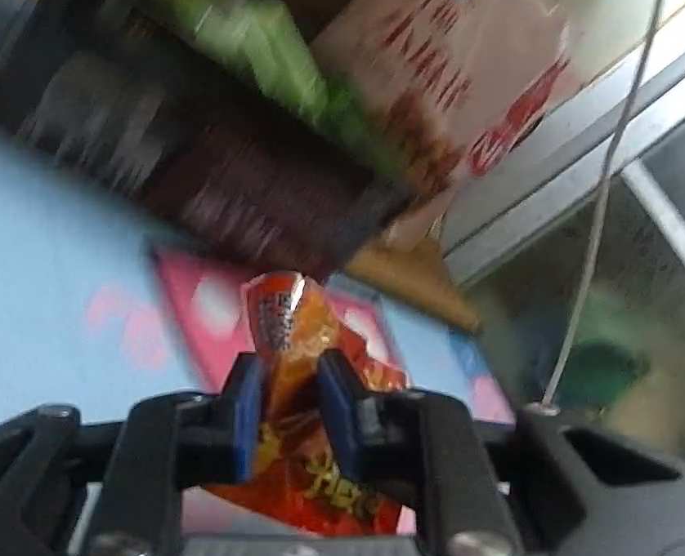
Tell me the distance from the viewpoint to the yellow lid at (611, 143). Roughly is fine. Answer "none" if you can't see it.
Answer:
none
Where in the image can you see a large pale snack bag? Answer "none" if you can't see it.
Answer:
(457, 47)
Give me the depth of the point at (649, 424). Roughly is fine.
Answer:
23 inches.
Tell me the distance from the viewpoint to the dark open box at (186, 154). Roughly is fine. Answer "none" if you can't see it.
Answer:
9 inches.
